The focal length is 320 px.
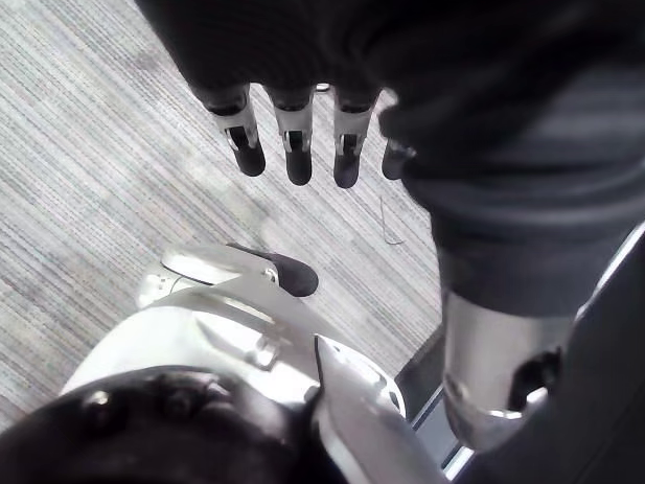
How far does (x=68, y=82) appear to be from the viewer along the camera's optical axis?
0.519m

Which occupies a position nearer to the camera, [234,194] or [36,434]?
[36,434]

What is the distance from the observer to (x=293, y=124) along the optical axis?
5.80 inches

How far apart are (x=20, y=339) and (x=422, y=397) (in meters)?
0.645

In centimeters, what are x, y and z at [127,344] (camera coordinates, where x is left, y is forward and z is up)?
(7.6, 12.5, -4.0)

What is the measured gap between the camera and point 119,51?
0.530 meters

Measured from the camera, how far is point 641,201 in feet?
0.182

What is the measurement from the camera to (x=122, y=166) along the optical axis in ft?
1.743

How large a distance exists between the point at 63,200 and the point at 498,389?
2.091 ft

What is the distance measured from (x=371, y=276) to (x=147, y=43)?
0.537 m

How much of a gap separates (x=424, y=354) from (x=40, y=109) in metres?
0.765

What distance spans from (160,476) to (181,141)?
1.823 feet

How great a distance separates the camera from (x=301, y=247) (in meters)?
0.571

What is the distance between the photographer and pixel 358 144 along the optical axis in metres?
0.160

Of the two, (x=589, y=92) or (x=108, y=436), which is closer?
(x=589, y=92)

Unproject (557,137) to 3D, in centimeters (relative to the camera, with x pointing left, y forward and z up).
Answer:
(-3.8, 5.0, 1.7)

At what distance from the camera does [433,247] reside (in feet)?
1.981

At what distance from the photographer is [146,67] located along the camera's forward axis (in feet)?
1.761

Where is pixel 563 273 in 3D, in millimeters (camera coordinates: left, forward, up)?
(-51, 64, -7)

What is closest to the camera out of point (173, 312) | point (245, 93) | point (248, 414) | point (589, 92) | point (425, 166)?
point (589, 92)

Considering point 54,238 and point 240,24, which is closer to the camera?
point 240,24

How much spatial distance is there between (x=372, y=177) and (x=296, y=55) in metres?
0.527

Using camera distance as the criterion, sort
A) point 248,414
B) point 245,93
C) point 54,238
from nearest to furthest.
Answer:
1. point 248,414
2. point 245,93
3. point 54,238
